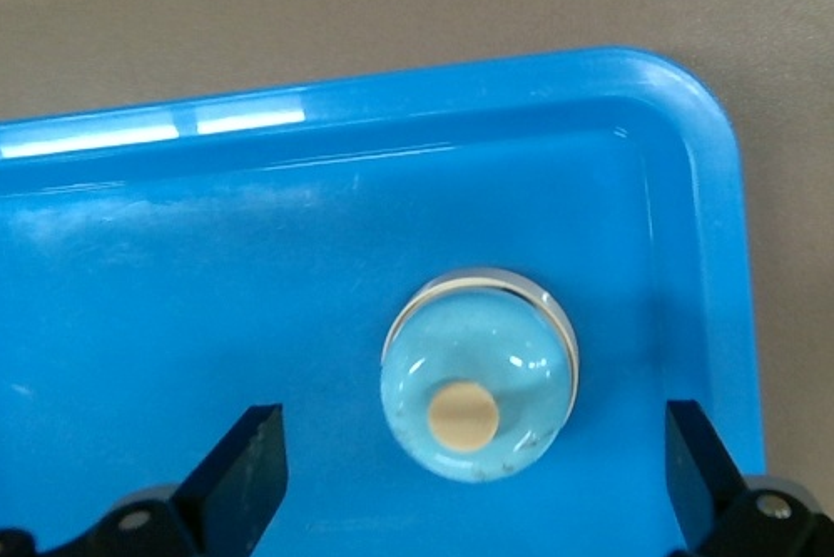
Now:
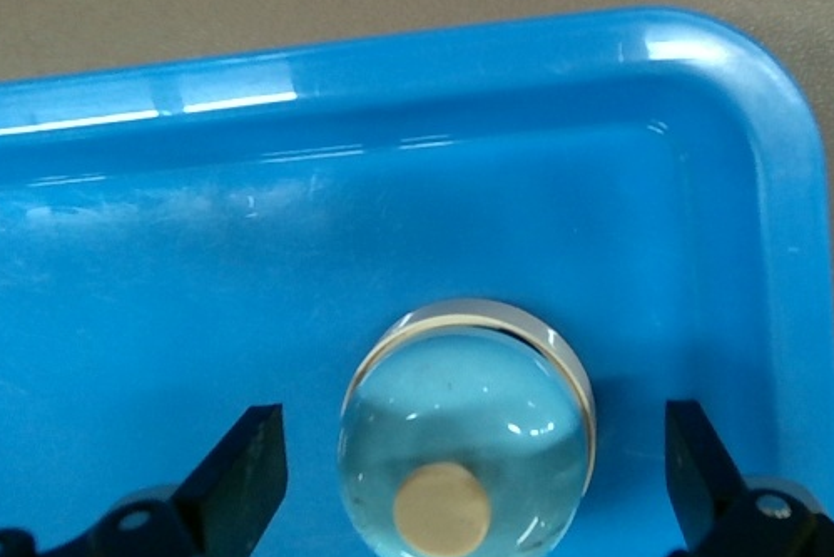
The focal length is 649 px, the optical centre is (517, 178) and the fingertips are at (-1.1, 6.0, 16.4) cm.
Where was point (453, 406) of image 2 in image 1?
[469, 344]
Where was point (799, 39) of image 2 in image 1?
[731, 64]
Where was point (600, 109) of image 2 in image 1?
[576, 120]
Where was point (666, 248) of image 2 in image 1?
[629, 226]
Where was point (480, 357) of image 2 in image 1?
[489, 309]
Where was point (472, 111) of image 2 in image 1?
[477, 123]
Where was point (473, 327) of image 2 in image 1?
[483, 287]
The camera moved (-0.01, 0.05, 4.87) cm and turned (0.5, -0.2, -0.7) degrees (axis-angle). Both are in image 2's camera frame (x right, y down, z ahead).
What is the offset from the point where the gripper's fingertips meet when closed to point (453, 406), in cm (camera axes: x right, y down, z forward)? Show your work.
In image 1: (469, 344)
Lens distortion: small
Without the rotation = (469, 344) rotated by (-0.5, 0.2, 0.7) degrees = (469, 349)
Disparity in y = 349 - 406 = -57 px
Pixels from centre = 349 - 178 = 171 px
Depth = (focal length * move down - pixels from centre * move ahead) / disparity = (649 * 0.05 - 171 * 4.87) / (-57) = (32.45 - 832.77) / (-57) = -800.32 / (-57) = 14.0 cm
Right of the camera = (x - centre x) * depth / focal length = (453 - 517) * 14.0 / 649 = -1.4 cm
Down from the camera = (y - centre y) * depth / focal length = (406 - 178) * 14.0 / 649 = 4.9 cm
From the fingertips = (right, down, depth) - fingertips = (-1.4, 4.9, 14.0) - (-1.1, 6.0, 16.4) = (-0.3, -1.1, -2.4) cm
Between the fingers? maybe
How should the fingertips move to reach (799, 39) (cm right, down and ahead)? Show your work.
In image 1: (731, 64)
Lens distortion: small
Without the rotation = (731, 64) rotated by (-0.5, 0.2, 0.7) degrees = (735, 72)
Disparity in x = 735 - 799 = -64 px
Pixels from centre = 735 - 517 = 218 px
Depth = (focal length * move right - pixels from centre * move ahead) / disparity = (649 * (-0.01) - 218 * 4.87) / (-64) = (-6.49 - 1061.66) / (-64) = -1068.15 / (-64) = 16.7 cm
Right of the camera = (x - centre x) * depth / focal length = (799 - 517) * 16.7 / 649 = 7.3 cm
Down from the camera = (y - centre y) * depth / focal length = (39 - 178) * 16.7 / 649 = -3.6 cm
From the fingertips = (right, down, depth) - fingertips = (7.3, -3.6, 16.7) - (-1.1, 6.0, 16.4) = (8.4, -9.6, 0.3) cm
Between the fingers? no
